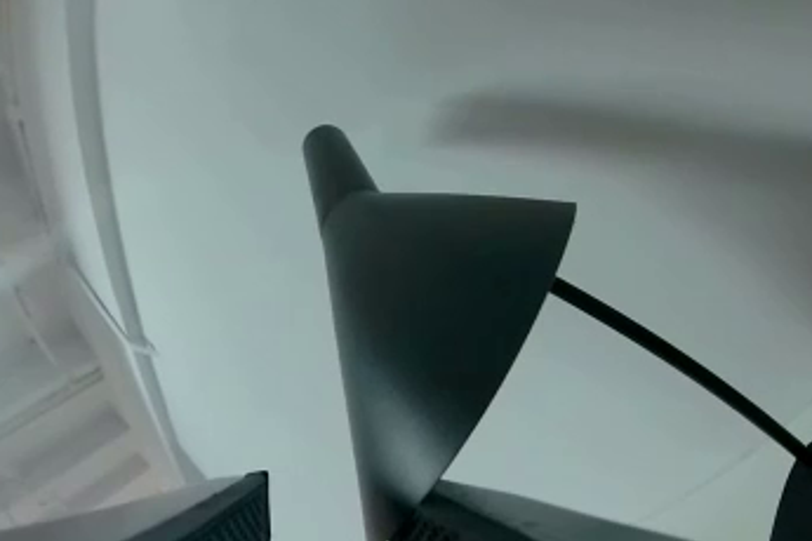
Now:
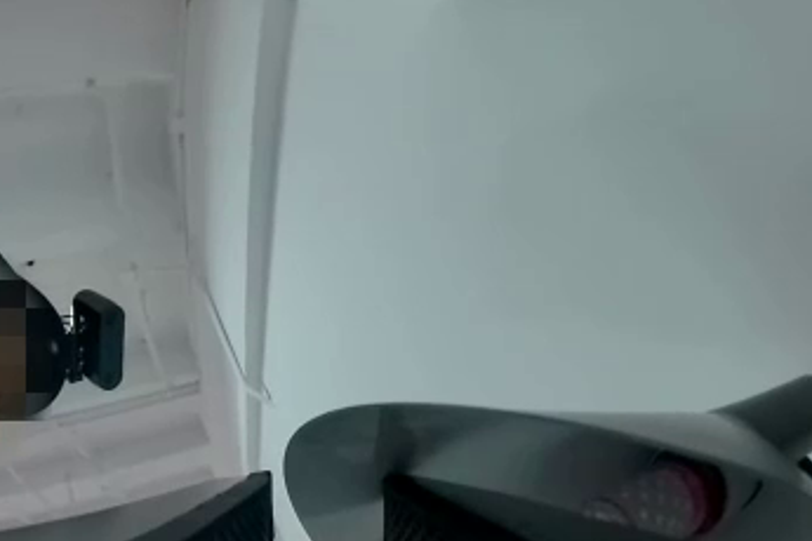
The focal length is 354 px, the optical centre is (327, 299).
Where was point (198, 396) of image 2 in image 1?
[103, 382]
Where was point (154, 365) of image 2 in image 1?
[50, 363]
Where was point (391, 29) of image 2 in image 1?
out of view
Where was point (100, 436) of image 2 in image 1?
[20, 451]
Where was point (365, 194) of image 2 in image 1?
[162, 134]
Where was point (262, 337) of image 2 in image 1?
[131, 292]
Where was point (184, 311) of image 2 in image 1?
[65, 299]
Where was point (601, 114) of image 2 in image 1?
[271, 30]
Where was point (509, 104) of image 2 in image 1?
[225, 40]
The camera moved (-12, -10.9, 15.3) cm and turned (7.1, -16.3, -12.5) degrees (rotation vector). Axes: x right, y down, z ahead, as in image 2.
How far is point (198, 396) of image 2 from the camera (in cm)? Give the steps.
In image 1: (103, 382)
Lens distortion: too large to triangulate
Depth: about 299.0 cm
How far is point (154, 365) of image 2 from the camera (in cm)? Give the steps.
In image 1: (50, 363)
Lens distortion: too large to triangulate
Depth: about 244.6 cm
